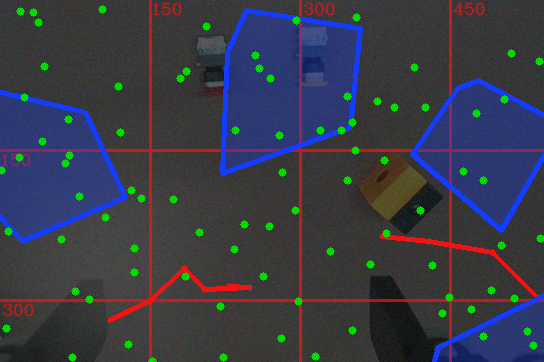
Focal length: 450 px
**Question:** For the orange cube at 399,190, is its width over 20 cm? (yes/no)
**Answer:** No

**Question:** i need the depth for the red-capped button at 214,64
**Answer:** 57.6 cm or so.

